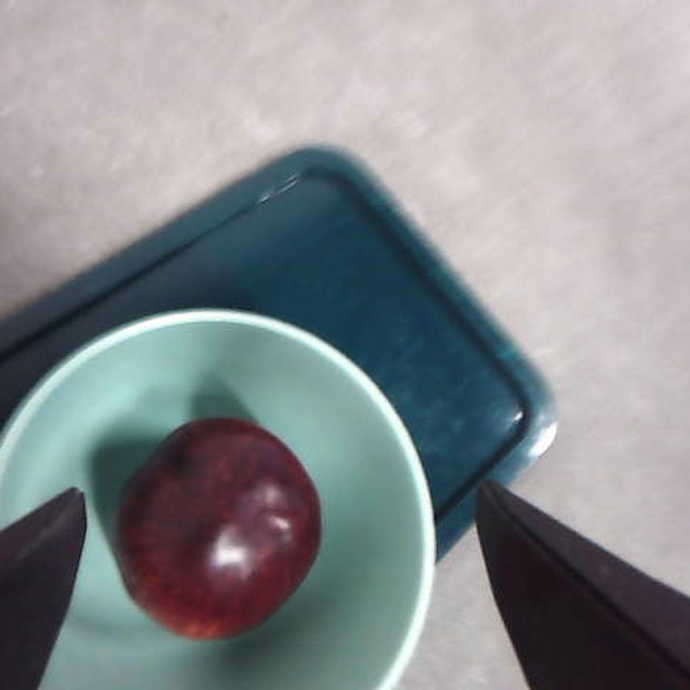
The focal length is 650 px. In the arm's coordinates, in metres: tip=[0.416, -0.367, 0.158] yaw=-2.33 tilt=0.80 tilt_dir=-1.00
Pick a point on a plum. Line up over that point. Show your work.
Plum: at (219, 526)
Going straight down, the gripper lands at: (237, 540)
Error right in the image ≈ -0.005 m
Error up in the image ≈ 0.004 m
Image right, in the arm's axes = (cos(yaw), sin(yaw)) = (cos(-2.33), sin(-2.33)) = (-0.688, -0.725)
Image up, in the arm's axes = (-sin(yaw), cos(yaw)) = (0.725, -0.688)
Move = error right × image right + error up × image up = -0.005 × (-0.688, -0.725) + 0.004 × (0.725, -0.688) = (0.006, 0.001) m
Goal = tip + move = (0.416, -0.367) + (0.006, 0.001) = (0.422, -0.366) m
Distance to move = √(0.006² + 0.001²) = 0.006 m
Lined up before the move (within 0.02 m)? 0.006 < 0.02, so yes
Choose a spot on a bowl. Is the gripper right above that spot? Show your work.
Bowl: at (365, 430)
Going straight down, the gripper lands at: (237, 540)
Error right in the image ≈ 0.042 m
Error up in the image ≈ 0.036 m
Image right, in the arm's axes = (cos(yaw), sin(yaw)) = (cos(-2.33), sin(-2.33)) = (-0.688, -0.725)
Image up, in the arm's axes = (-sin(yaw), cos(yaw)) = (0.725, -0.688)
Move = error right × image right + error up × image up = 0.042 × (-0.688, -0.725) + 0.036 × (0.725, -0.688) = (-0.003, -0.055) m
Goal = tip + move = (0.416, -0.367) + (-0.003, -0.055) = (0.413, -0.422) m
Distance to move = √((-0.003)² + (-0.055)²) = 0.055 m
Lined up (within 0.02 m)? 0.055 ≥ 0.02, so no
